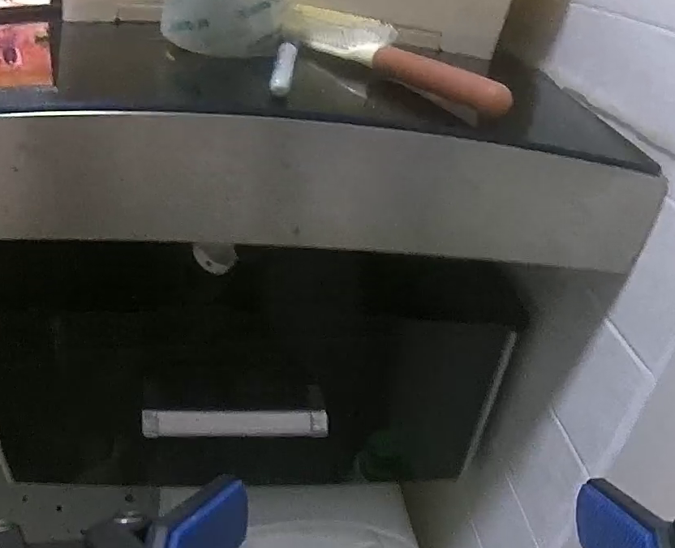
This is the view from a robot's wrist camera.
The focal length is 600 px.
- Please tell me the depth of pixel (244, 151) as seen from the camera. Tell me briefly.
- In this image, the depth of pixel (244, 151) is roughly 0.225 meters.
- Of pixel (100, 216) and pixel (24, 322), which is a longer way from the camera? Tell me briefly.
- From the camera's viewpoint, the farther of pixel (100, 216) and pixel (24, 322) is pixel (24, 322).
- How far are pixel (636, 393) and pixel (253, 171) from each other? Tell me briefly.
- The distance separating pixel (636, 393) and pixel (253, 171) is roughly 0.227 meters.
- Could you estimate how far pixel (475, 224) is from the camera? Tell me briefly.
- Looking through the camera, pixel (475, 224) is about 0.250 meters away.
